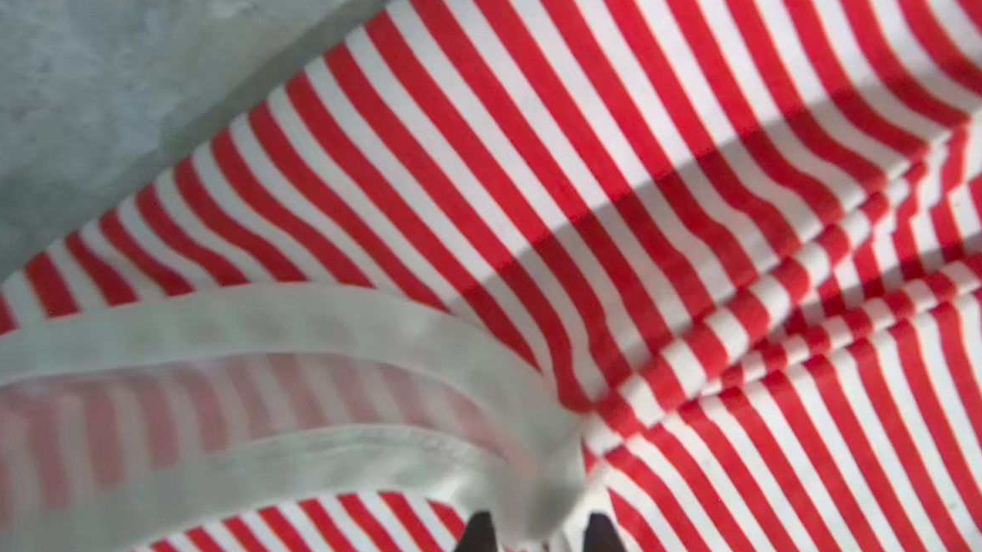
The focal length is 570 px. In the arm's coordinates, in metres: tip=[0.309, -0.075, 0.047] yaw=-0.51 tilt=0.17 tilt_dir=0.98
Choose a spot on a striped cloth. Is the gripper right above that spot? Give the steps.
Striped cloth: at (861, 131)
Where the gripper would land: (532, 409)
Error right in the picture: about 0.064 m
Error up in the picture: about 0.058 m
Picture right, in the arm's axes = (cos(yaw), sin(yaw)) = (cos(-0.51), sin(-0.51)) = (0.873, -0.488)
Picture up, in the arm's axes = (-sin(yaw), cos(yaw)) = (0.488, 0.873)
Move = error right * picture right + error up * picture up = 0.064 * (0.873, -0.488) + 0.058 * (0.488, 0.873) = (0.084, 0.019) m
Goal = tip + move = (0.309, -0.075) + (0.084, 0.019) = (0.393, -0.056) m
Distance to move = sqrt(0.084^2 + 0.019^2) = 0.086 m
Lined up (within 0.02 m)? 0.086 >= 0.02, so no
